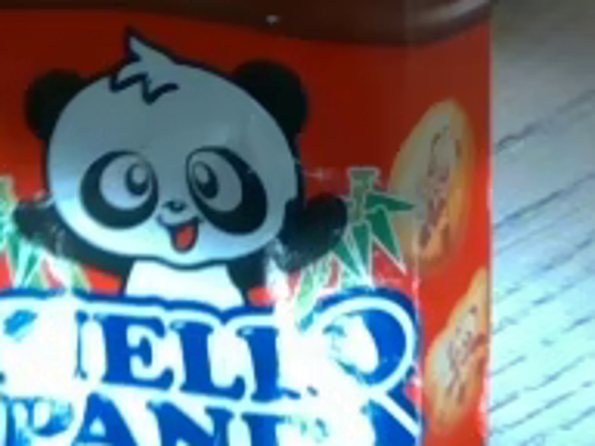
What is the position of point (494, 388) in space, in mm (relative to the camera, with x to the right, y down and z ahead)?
(33, 28, 170)

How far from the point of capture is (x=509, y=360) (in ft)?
0.55

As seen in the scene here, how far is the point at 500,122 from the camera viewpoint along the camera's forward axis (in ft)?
0.50

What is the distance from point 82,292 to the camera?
0.394 ft

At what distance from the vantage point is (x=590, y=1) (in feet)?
0.48

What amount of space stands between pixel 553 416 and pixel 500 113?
5.5 centimetres

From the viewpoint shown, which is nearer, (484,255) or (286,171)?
(286,171)

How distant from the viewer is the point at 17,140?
113 millimetres

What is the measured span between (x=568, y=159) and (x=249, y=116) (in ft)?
0.21

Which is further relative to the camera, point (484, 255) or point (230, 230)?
point (484, 255)

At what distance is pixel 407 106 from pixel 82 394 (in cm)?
5.3

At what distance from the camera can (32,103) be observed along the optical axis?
0.11 metres

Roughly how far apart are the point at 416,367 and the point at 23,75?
0.187 ft

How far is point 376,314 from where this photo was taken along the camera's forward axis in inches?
4.63

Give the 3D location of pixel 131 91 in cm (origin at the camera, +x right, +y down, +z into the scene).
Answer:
(-1.8, -1.4, 10.9)

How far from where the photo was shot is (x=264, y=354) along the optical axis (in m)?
0.12

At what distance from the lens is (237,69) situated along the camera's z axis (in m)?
0.11

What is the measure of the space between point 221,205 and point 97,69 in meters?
0.02

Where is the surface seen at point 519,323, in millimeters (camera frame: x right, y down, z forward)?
(36, 17, 165)

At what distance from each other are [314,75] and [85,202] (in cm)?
3.1
